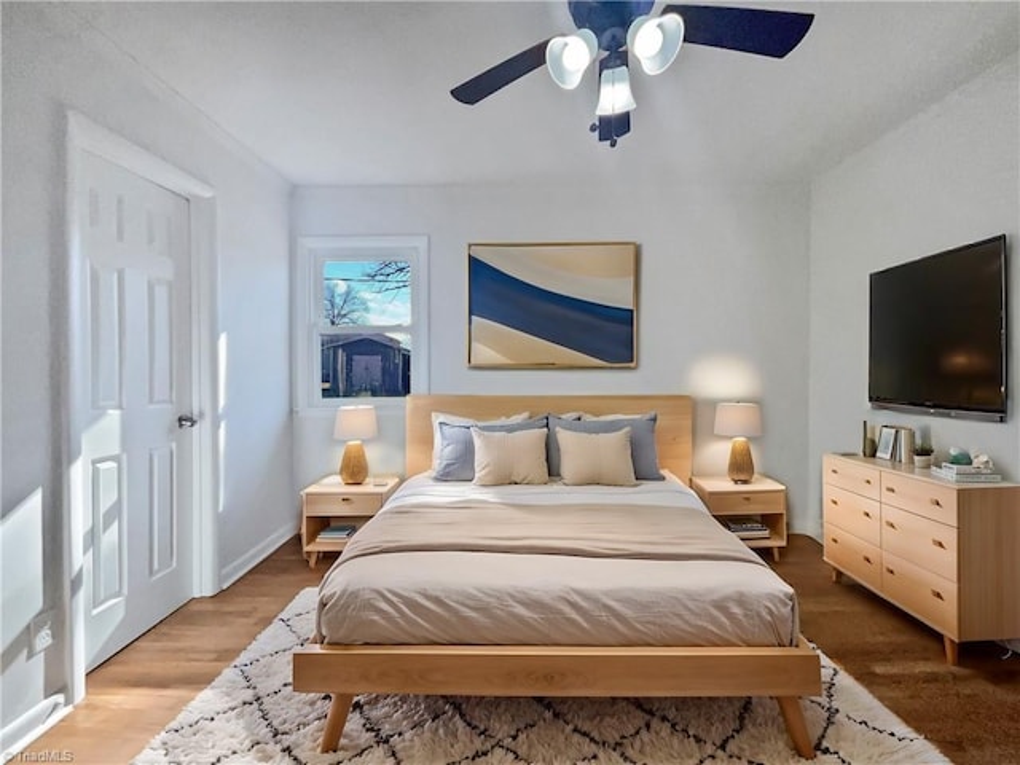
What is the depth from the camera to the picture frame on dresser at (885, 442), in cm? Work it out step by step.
Edges: (889, 425), (884, 459)
True size across the line of sight ≈ 18.6 cm
Size in the image = √((889 - 884)² + (459 - 425)²) = 34 px
Focal length ≈ 590 px
Depth = focal length × true size / size in the image = 590 × 18.6 / 34 = 322.8 cm
